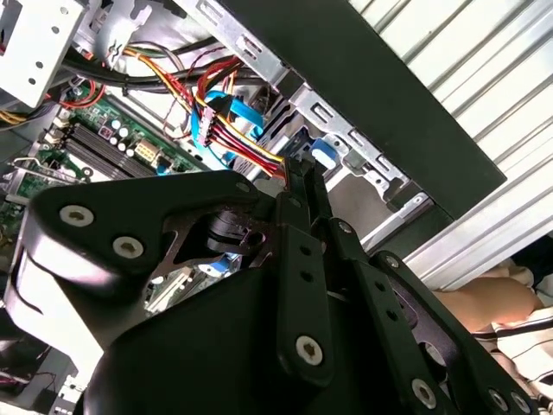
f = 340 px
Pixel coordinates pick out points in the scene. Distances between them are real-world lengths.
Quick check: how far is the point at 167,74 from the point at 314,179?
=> approximately 16.4 cm
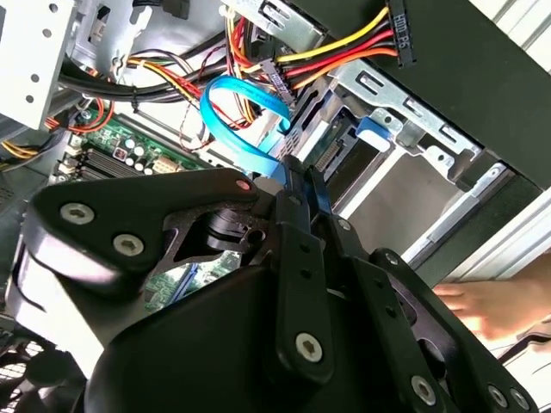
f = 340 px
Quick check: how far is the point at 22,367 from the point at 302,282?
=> approximately 36.2 cm
